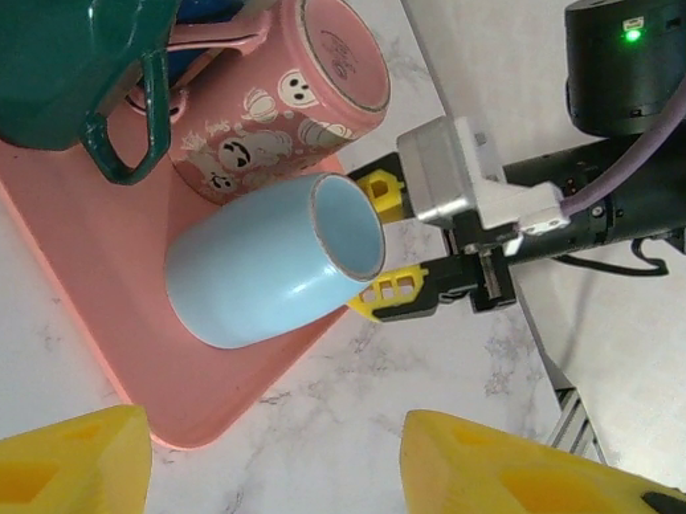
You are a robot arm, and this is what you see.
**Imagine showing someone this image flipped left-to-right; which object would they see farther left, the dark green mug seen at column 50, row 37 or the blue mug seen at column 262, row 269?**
The blue mug

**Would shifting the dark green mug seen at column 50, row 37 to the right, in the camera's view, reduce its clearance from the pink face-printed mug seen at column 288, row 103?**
Yes

